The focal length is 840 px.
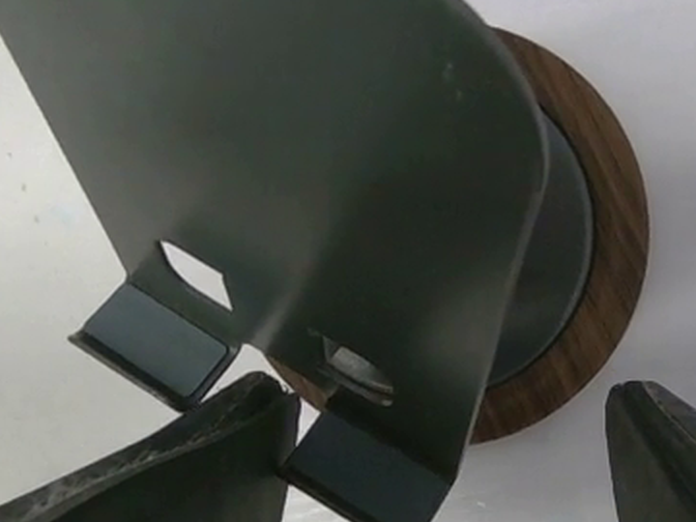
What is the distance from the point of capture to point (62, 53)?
0.095 metres

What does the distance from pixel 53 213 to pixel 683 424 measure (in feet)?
0.536

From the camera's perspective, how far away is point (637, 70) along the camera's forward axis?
0.177 meters

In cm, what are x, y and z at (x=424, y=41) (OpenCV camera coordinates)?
(0.6, -1.7, 6.4)

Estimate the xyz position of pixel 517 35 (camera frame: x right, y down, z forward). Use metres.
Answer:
(0.038, -0.049, 0.181)

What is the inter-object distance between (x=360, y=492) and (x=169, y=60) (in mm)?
69

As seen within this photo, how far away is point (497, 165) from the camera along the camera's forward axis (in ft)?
0.227

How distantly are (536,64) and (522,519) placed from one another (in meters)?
0.100

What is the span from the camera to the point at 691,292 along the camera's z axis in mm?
172

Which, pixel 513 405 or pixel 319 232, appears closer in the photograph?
pixel 319 232

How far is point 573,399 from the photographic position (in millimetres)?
179

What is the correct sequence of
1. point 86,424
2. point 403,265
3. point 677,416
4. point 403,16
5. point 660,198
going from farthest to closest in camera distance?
point 86,424, point 660,198, point 677,416, point 403,265, point 403,16

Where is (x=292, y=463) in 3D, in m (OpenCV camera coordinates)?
(-0.008, 0.030, 0.126)

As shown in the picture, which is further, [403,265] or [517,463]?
[517,463]

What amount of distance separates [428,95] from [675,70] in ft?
0.421

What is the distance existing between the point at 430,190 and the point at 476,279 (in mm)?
12

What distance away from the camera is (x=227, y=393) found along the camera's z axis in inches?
5.10

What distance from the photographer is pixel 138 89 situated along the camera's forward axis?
92mm

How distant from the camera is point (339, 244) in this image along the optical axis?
93mm

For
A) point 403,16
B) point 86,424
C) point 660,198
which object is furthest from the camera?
point 86,424

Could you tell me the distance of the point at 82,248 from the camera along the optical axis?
214 millimetres

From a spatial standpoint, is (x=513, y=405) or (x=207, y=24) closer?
(x=207, y=24)

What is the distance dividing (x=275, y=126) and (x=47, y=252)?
5.94 inches
